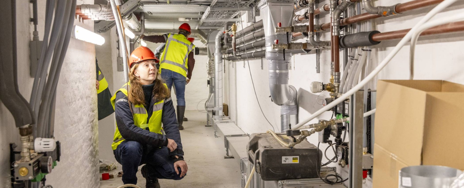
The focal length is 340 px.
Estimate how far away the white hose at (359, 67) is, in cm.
146.3
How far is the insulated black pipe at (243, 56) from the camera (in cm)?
334.6
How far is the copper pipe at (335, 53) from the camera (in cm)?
156.3
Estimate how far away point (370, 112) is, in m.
1.113
